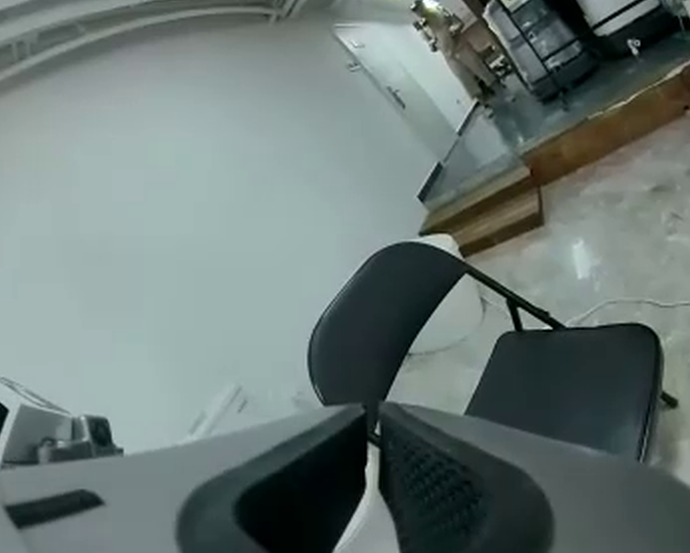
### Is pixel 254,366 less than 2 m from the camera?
Yes.

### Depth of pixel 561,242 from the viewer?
Approximately 1.38 m.

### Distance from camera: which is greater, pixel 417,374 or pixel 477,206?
Pixel 477,206.

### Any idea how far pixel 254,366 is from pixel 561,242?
Approximately 1.70 m.

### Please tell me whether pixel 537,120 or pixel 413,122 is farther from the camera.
Pixel 413,122.

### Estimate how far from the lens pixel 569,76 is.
Approximately 1.95 m.

